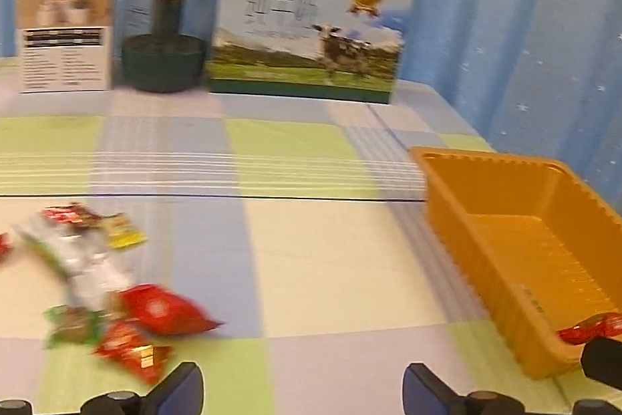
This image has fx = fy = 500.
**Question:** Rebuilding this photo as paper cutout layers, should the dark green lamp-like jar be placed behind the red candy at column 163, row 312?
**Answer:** yes

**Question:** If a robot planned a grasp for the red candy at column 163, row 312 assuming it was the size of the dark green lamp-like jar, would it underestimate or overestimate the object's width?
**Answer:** overestimate

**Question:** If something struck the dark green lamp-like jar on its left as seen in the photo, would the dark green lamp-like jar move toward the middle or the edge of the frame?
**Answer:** the middle

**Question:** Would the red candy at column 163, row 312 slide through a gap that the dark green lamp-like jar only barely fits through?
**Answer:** yes

